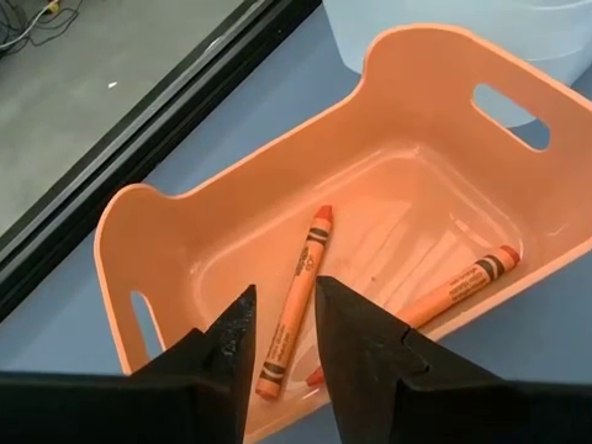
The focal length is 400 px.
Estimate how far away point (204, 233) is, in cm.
18.9
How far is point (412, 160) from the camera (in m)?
0.185
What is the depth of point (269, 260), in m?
0.186
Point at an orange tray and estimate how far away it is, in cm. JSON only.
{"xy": [163, 228], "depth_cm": 17.2}
